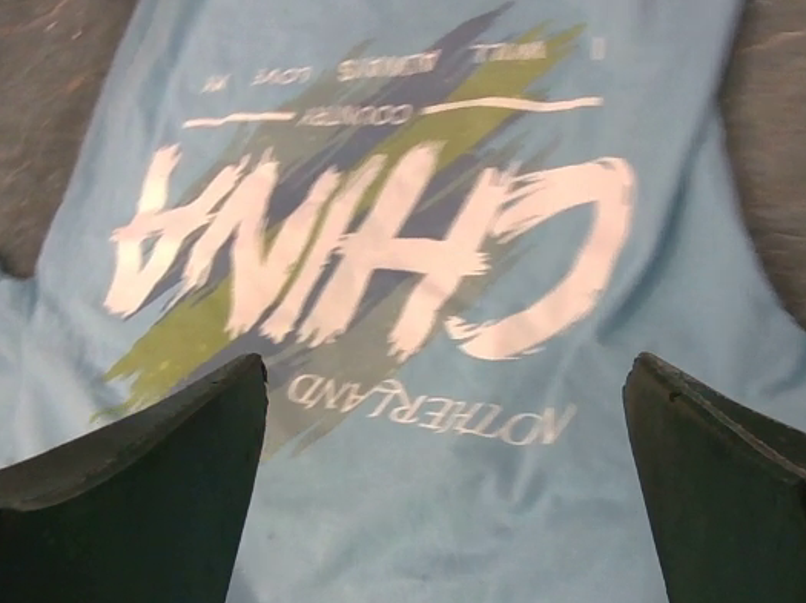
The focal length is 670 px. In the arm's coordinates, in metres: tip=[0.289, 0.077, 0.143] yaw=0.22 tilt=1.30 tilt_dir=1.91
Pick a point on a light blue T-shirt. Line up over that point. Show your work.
Light blue T-shirt: pixel (403, 192)
Where the gripper would land: (580, 448)
Error right in the picture ≈ -0.082 m
Error up in the picture ≈ 0.135 m
Picture right, in the arm's axes = (cos(yaw), sin(yaw)) = (cos(0.22), sin(0.22)) = (0.976, 0.218)
Picture up, in the arm's axes = (-sin(yaw), cos(yaw)) = (-0.218, 0.976)
Move = error right * picture right + error up * picture up = -0.082 * (0.976, 0.218) + 0.135 * (-0.218, 0.976) = (-0.109, 0.114) m
Target = tip + move = (0.289, 0.077) + (-0.109, 0.114) = (0.180, 0.191) m
Length of the move = sqrt((-0.109)^2 + 0.114^2) = 0.158 m
Lined up before the move (within 0.02 m)? 0.158 >= 0.02, so no
